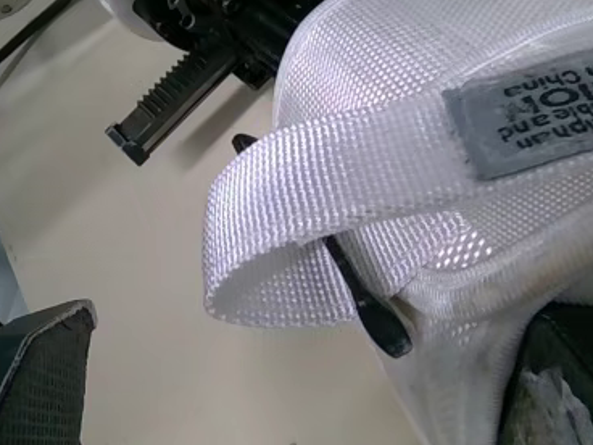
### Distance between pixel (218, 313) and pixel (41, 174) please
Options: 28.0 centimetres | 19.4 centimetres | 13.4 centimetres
19.4 centimetres

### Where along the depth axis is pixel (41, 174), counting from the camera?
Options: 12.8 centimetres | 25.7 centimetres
25.7 centimetres

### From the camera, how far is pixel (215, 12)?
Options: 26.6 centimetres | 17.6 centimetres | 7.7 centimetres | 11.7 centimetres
17.6 centimetres

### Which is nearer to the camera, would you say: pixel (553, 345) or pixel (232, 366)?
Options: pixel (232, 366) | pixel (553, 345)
pixel (553, 345)

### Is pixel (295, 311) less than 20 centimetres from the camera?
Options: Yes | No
Yes

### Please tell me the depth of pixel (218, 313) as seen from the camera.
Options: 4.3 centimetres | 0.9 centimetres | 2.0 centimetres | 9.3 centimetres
9.3 centimetres

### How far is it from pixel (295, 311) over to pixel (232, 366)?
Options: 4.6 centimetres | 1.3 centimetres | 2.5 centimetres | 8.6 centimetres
8.6 centimetres

